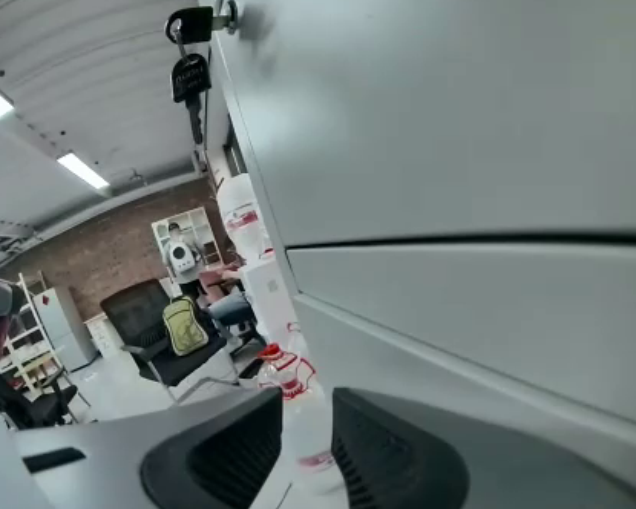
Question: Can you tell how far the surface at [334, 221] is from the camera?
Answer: Depth: 0.09 m.

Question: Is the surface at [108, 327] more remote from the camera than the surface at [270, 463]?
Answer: yes

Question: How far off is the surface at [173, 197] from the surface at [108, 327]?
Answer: Around 2.69 m, point to point.

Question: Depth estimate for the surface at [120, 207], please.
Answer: Roughly 3.46 m.

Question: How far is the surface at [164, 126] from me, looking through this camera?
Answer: I'd estimate 2.82 m.

